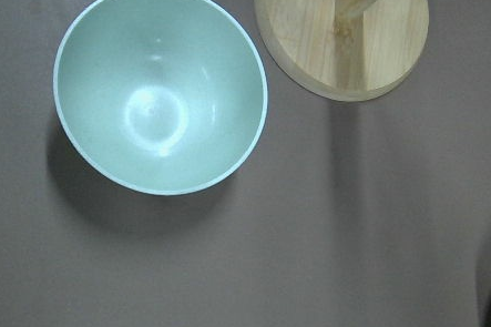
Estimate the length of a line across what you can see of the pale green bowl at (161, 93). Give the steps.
Physical size ~ 13.2 cm
Opposite edges: (83, 12), (237, 166)
Apparent size = sqrt((237 - 83)**2 + (166 - 12)**2) = 218 px
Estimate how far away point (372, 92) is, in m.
0.403
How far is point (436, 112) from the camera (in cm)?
42.2
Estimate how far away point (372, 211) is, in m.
0.400
